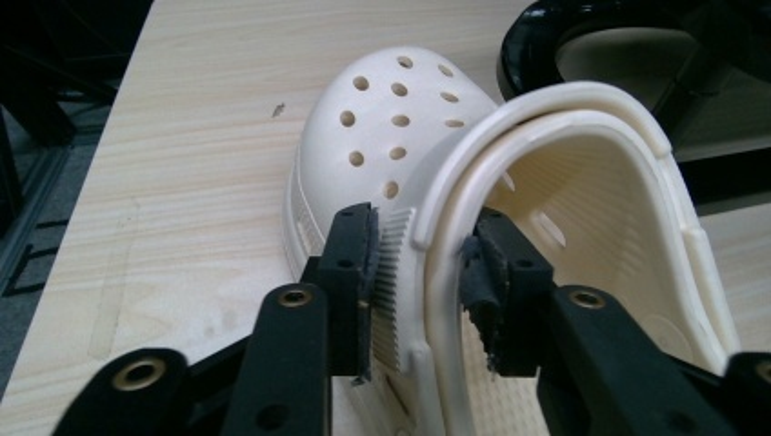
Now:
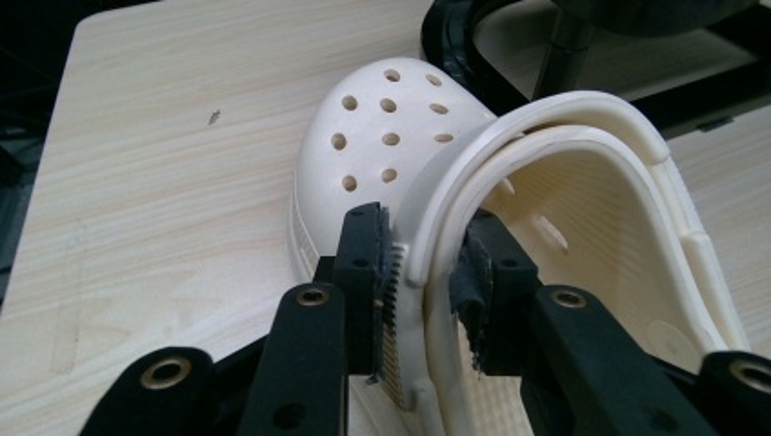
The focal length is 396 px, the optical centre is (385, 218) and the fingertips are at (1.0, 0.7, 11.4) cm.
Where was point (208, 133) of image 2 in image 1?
[270, 125]
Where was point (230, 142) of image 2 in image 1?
[291, 138]
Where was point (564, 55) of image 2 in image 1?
[687, 95]
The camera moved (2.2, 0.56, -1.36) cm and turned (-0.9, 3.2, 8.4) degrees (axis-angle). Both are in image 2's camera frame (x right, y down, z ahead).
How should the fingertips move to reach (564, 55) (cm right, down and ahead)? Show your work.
Same point in image 1: (687, 95)
Lens distortion: small
Corrected for the turn = (687, 95) rotated by (0.9, -3.2, -8.4) degrees = (634, 53)
Parallax in x = 634 − 564 = 70 px
Pixels from centre = 634 − 385 = 249 px
Depth = (focal length × move right − pixels from centre × move ahead) / parallax = (396 × 2.2 − 249 × (-1.36)) / 70 = (871.2 − (-338.64)) / 70 = 1209.84 / 70 = 17.3 cm
Right of the camera = (x − centre x) × depth / focal length = (564 − 385) × 17.3 / 396 = 7.8 cm
Down from the camera = (y − centre y) × depth / focal length = (55 − 218) × 17.3 / 396 = -7.1 cm
Offset = (right, down, depth) − fingertips = (7.8, -7.1, 17.3) − (1.0, 0.7, 11.4) = (6.8, -7.8, 5.9) cm
Would the fingertips close on that exact spot? no
